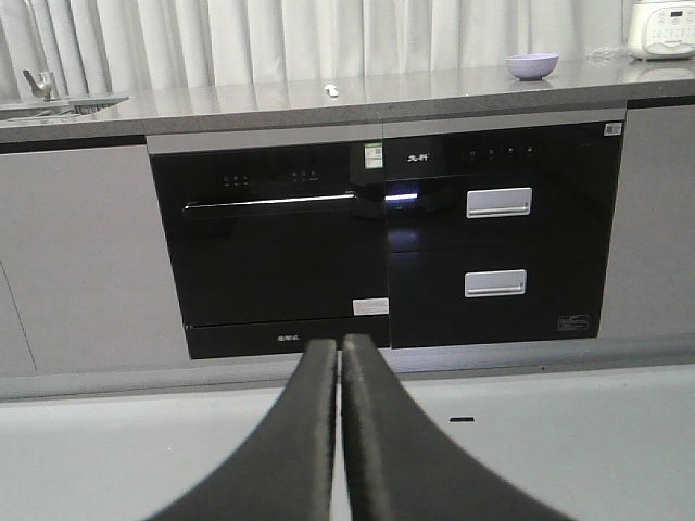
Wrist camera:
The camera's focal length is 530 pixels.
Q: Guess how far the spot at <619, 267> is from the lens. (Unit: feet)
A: The distance between the lens and the spot at <619, 267> is 4.8 ft.
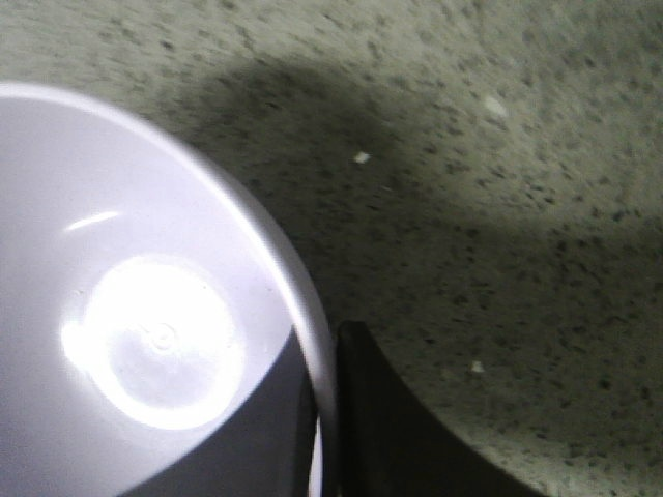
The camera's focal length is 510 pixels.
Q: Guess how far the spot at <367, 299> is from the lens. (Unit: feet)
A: The distance between the lens and the spot at <367, 299> is 0.5 ft.
